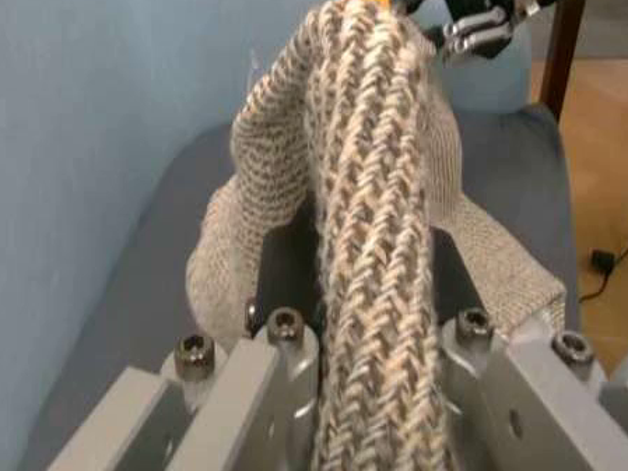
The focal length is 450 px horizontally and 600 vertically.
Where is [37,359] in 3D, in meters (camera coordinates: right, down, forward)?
(-0.346, 0.116, 0.556)

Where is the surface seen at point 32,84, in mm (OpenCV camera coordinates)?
(-344, -139, 540)

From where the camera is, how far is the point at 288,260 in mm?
119

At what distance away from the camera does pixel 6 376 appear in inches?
20.36

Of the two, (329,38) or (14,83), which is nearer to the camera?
(329,38)

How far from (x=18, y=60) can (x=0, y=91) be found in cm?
3.8

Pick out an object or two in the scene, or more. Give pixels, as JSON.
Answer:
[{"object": "knit", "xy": [369, 171]}]

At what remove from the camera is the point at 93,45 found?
0.62 m

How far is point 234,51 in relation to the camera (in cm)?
68.4

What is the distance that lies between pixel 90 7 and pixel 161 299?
1.040 feet

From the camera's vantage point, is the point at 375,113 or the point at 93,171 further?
the point at 93,171

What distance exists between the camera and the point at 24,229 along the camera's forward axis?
0.54m

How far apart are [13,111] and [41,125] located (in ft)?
0.12

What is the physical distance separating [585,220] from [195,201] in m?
0.97

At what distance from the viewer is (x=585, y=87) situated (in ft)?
4.55

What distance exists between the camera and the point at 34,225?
54.7 cm

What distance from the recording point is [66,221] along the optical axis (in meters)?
0.59
